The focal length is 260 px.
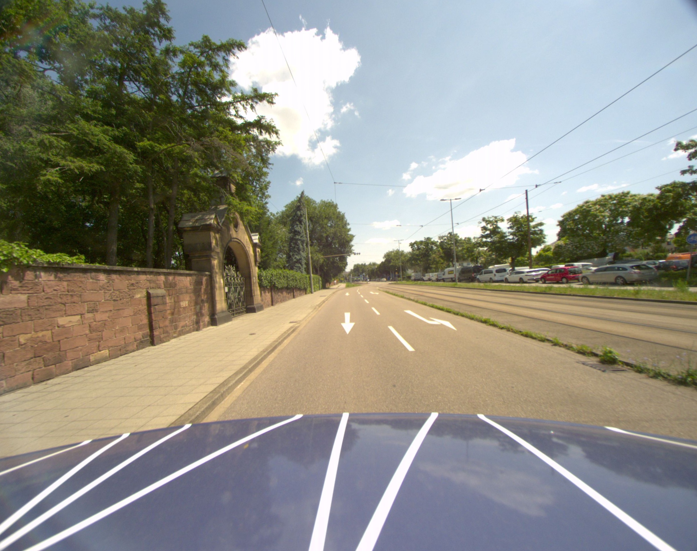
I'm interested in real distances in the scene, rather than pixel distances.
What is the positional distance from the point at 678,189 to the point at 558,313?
62.9ft

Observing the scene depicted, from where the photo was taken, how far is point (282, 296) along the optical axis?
19.7 metres

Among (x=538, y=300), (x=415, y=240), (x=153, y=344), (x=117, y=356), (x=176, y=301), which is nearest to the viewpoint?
(x=117, y=356)

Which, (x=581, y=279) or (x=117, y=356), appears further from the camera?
(x=581, y=279)

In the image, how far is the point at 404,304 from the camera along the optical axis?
1557cm

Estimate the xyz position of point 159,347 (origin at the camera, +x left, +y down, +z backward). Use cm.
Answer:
(482, 183, -658)

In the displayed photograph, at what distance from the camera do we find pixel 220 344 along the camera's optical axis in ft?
22.8

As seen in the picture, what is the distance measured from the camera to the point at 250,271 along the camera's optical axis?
1334 cm

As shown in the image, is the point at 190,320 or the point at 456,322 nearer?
the point at 190,320

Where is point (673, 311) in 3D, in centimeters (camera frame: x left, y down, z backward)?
(-1021, 112, -835)

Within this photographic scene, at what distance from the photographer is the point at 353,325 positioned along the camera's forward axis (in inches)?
359

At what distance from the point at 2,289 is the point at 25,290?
0.26 m

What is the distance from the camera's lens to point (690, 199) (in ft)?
56.6

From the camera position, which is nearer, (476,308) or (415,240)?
(476,308)

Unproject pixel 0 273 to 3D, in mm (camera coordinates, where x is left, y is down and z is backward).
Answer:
(5015, -25, -3727)

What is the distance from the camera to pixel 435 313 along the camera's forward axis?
1161 centimetres

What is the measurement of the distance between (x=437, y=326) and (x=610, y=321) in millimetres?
4731

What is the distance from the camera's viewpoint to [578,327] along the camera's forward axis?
7137 mm

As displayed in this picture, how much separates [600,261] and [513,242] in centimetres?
2511

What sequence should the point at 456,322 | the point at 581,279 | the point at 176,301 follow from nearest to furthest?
the point at 176,301, the point at 456,322, the point at 581,279

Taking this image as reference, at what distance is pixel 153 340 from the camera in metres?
6.41

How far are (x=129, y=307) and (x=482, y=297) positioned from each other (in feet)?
55.0

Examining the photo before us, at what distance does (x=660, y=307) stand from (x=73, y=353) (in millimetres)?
16016
